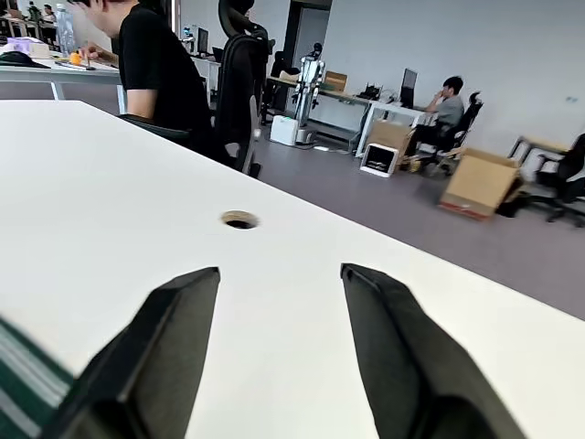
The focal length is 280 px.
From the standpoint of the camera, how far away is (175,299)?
7.1 centimetres

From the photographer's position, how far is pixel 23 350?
17.1 cm

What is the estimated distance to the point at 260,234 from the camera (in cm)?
34.2

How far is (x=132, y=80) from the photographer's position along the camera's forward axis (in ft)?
2.847

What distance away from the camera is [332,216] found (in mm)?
422

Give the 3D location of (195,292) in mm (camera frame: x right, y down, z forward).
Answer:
(-27, 15, 80)

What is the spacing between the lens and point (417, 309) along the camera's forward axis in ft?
0.219

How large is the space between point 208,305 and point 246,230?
0.255m

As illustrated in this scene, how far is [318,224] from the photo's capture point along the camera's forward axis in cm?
39.2

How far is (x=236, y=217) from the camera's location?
36.6 centimetres

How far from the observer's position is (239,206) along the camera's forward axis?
15.44 inches

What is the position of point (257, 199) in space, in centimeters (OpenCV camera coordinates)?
(-5.0, -5.9, 42.0)

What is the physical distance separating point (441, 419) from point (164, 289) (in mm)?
70

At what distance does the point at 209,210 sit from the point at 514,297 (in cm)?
38.7

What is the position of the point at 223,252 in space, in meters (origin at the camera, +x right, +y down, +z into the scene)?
(-0.072, 0.015, 0.298)
